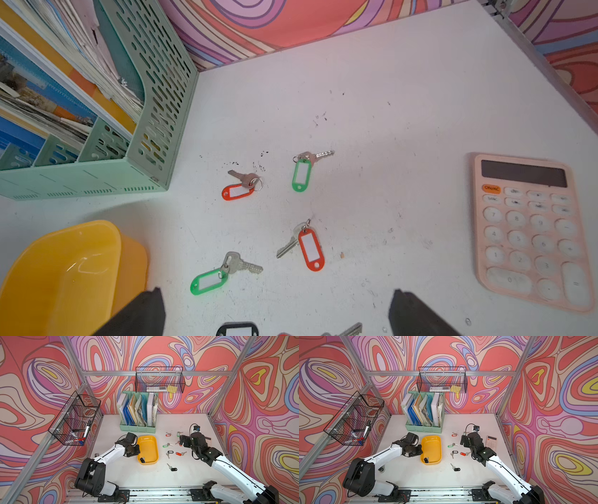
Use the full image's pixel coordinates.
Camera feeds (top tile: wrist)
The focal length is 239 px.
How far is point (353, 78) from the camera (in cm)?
41.2
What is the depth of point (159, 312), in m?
0.094
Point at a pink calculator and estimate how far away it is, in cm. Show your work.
Pixel: (532, 230)
Edge pixels: (528, 159), (536, 303)
Size in the image = √((536 − 528)² + (303 − 159)²) = 144 px
Actual size ≈ 14.4 cm
Distance from the camera = focal length × actual size ÷ size in the image = 239 × 14.4 ÷ 144 = 23.9 cm
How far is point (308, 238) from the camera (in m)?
0.301
